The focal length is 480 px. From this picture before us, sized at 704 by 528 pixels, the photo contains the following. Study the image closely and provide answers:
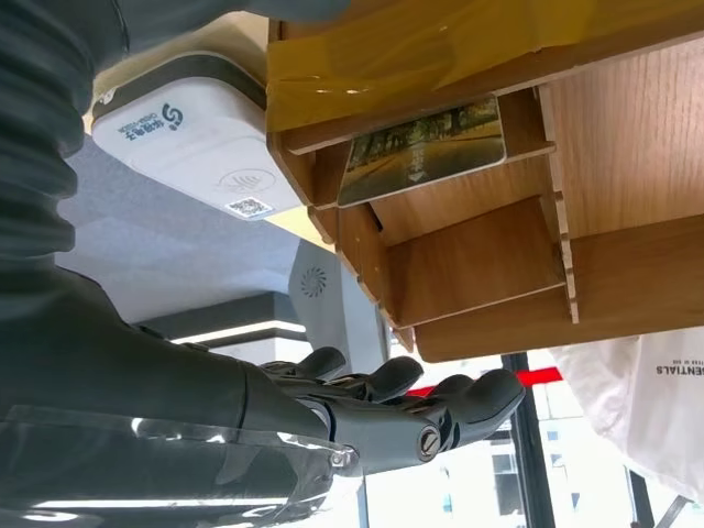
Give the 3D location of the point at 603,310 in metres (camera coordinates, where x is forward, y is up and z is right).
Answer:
(0.248, -0.026, 0.138)

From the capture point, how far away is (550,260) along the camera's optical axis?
23.7cm

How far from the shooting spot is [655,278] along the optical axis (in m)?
0.239

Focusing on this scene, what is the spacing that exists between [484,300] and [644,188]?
0.099 metres

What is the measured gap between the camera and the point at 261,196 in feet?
0.985

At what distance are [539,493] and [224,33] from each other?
3444mm

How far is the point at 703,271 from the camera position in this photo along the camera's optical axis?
0.229m

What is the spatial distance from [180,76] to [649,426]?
79.7 centimetres

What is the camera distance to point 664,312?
0.764 ft

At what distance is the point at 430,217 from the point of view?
10.45 inches

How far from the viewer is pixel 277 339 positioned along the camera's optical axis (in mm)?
3179

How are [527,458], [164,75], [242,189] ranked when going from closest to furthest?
[164,75] → [242,189] → [527,458]

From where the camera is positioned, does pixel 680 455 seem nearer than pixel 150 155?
No

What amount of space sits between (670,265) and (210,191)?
0.263 m

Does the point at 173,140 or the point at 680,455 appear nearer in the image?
the point at 173,140

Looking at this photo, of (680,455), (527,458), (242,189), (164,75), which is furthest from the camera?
(527,458)

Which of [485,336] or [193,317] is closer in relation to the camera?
[485,336]

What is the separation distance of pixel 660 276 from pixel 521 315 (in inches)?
2.98

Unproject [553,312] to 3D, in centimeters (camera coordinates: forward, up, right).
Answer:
(25.9, -2.8, 11.5)

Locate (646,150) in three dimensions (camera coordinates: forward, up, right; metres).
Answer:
(0.209, 0.053, 0.137)

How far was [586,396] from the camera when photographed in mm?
743

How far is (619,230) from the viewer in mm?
254

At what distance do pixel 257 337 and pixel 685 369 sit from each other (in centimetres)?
281.2
